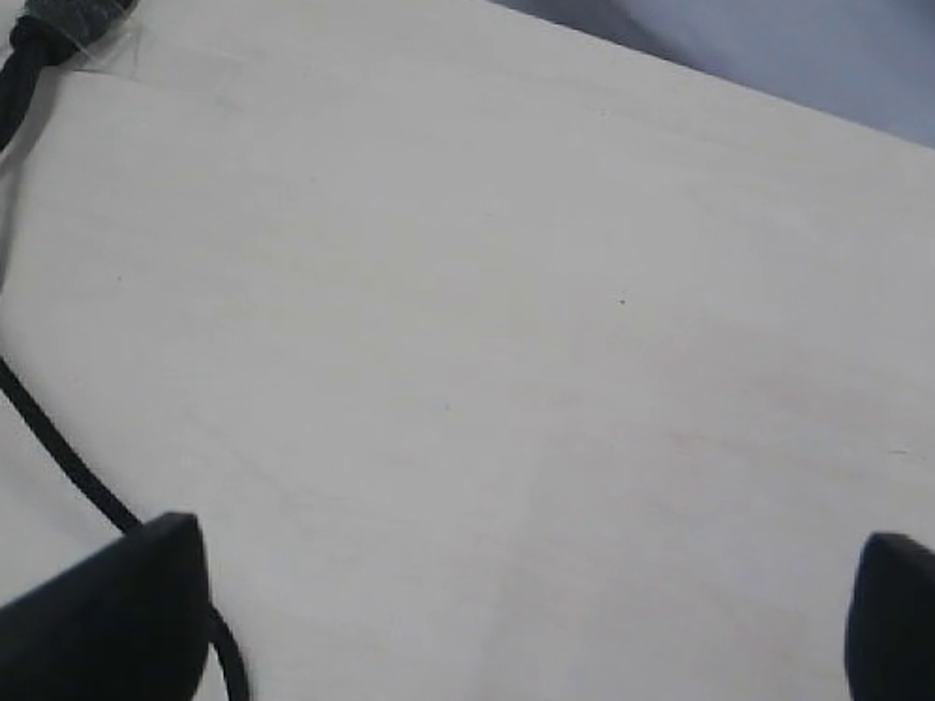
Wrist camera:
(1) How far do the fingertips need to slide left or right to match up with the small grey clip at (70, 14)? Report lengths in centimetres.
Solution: left: 18.5
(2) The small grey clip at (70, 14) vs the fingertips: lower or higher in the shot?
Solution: higher
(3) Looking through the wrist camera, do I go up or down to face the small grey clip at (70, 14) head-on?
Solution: up
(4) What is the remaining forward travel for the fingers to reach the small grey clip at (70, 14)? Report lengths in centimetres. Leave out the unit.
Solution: 32.8
